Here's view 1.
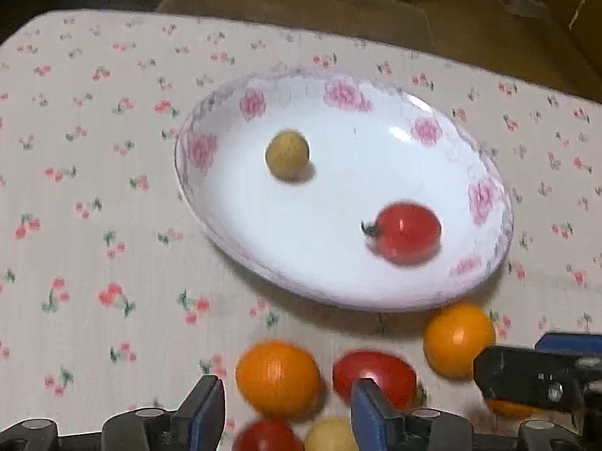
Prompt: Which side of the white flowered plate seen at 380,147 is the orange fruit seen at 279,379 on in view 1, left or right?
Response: left

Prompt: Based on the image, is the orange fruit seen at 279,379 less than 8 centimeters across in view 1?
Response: yes

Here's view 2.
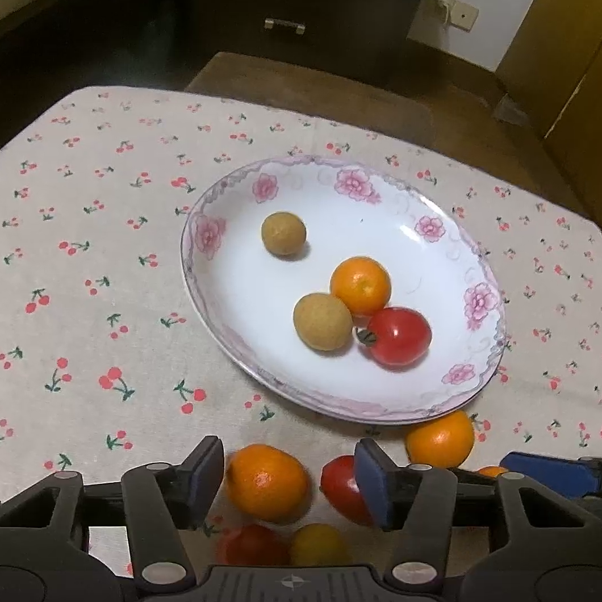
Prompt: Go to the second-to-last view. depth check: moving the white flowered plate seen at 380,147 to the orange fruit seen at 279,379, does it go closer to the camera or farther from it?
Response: closer

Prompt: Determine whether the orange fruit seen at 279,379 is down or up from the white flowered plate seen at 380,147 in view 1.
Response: down

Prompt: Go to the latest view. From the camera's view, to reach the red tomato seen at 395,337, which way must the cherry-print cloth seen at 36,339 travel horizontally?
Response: right

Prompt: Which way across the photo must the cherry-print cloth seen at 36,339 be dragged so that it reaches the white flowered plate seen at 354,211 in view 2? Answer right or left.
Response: right

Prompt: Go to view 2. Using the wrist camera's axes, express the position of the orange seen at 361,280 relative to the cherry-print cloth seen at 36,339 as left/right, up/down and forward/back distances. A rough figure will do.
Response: right: 17 centimeters, up: 3 centimeters, forward: 2 centimeters

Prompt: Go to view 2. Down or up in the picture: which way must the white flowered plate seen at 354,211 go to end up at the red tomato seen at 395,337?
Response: down

